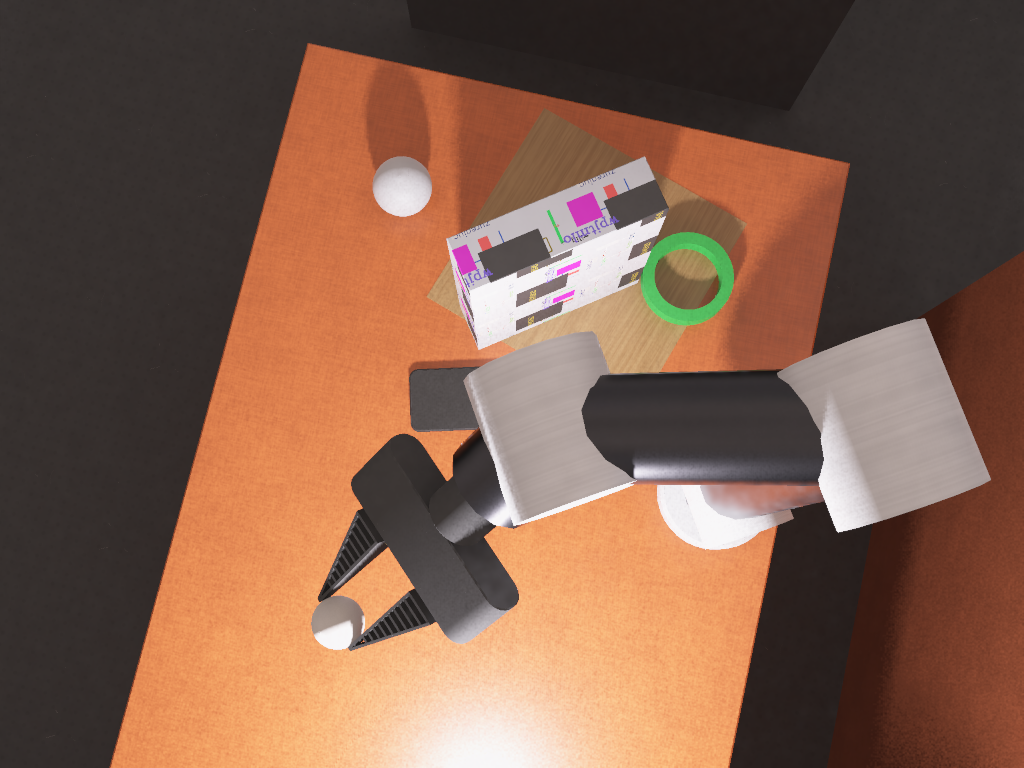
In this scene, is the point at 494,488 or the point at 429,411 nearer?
the point at 494,488

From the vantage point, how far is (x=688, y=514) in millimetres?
1321

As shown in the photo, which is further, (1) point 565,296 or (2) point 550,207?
(1) point 565,296

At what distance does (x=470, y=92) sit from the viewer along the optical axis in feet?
4.694

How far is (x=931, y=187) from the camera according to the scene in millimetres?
2088

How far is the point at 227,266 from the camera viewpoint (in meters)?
2.069

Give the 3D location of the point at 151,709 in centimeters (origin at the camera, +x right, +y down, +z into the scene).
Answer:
(-38.9, 35.1, 132.5)

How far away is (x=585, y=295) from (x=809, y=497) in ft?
1.664

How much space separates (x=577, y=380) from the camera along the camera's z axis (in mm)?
783

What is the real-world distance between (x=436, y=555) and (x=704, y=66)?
135.3 centimetres

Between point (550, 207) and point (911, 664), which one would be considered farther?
point (911, 664)

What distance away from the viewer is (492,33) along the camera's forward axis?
6.823 ft

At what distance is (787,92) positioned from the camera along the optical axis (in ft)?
6.688

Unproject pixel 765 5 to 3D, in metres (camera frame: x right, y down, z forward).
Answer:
(0.366, -0.546, 1.772)

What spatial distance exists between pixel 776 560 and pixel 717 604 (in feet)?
2.248

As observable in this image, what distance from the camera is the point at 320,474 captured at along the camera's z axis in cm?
136.3

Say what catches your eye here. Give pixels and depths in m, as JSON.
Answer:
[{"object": "box", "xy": [557, 252], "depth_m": 1.103}]

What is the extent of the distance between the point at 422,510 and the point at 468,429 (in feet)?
1.582
